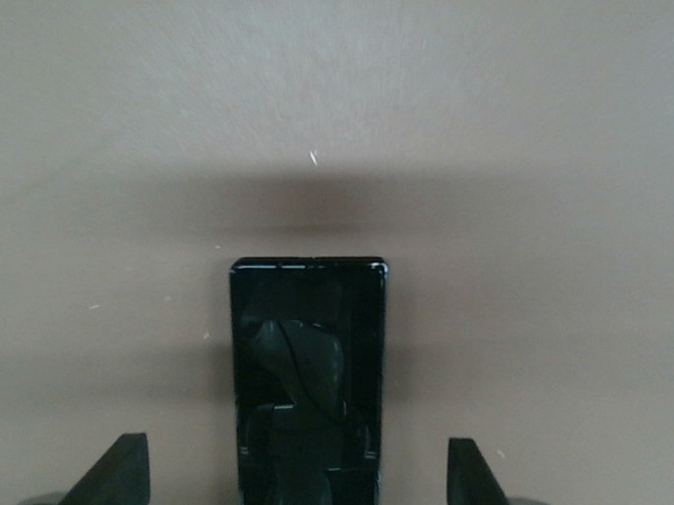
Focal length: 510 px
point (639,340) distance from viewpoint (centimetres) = 24.9
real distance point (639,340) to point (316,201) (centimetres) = 17.4
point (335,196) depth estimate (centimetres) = 22.7
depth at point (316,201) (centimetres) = 22.7
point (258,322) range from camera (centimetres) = 22.8
